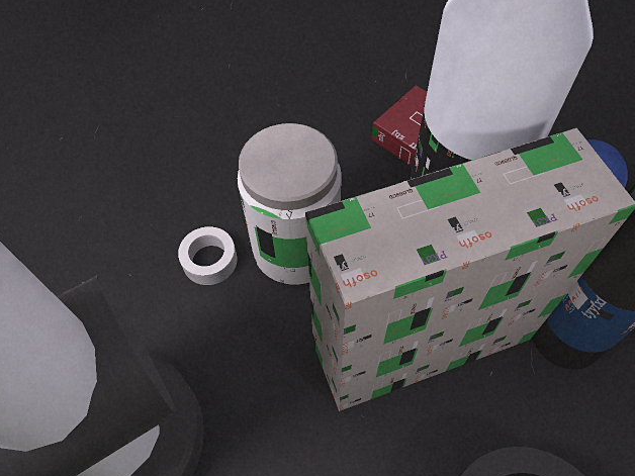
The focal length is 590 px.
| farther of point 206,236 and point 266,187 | Point 206,236 |
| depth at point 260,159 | 42.7cm |
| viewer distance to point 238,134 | 61.1cm |
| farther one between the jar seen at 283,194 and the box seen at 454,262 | The jar |
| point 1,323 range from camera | 20.6cm |
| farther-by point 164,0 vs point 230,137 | 11.6cm |
